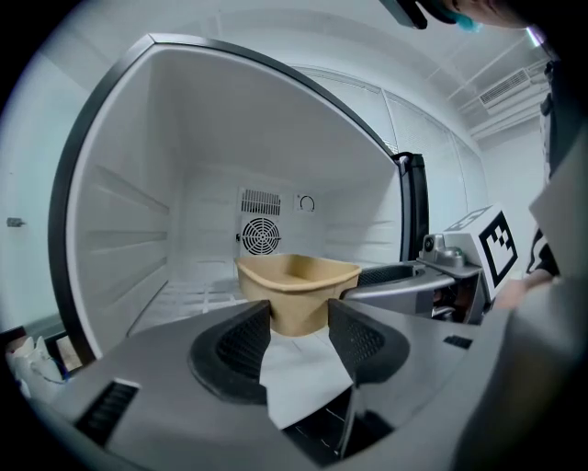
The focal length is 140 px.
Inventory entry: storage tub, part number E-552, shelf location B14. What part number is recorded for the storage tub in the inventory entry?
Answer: The recorded part number is E-552.
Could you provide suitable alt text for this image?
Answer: A gripper holds a tan container before an open white compartment.
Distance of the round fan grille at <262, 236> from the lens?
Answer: 29 cm or so.
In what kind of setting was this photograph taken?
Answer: A bright, white-walled indoor room.
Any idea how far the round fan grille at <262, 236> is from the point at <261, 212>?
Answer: They're about 6 cm apart.
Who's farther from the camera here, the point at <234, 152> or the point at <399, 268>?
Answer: The point at <234, 152> is the more distant one.
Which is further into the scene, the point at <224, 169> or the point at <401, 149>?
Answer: The point at <401, 149> is the more distant one.
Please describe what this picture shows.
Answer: A gripper with black fingers holds a tan, open-topped container in front of an open, white-lined compartment with a round fan grille in its back wall.
